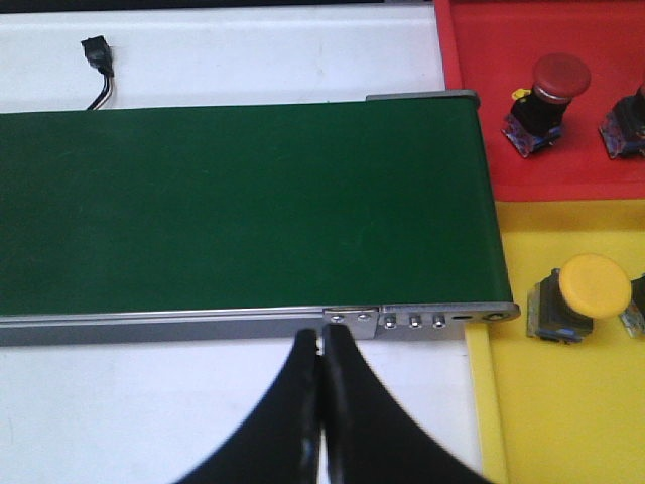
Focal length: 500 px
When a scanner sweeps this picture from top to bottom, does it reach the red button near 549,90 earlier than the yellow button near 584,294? yes
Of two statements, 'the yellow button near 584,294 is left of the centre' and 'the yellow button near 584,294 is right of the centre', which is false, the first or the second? the first
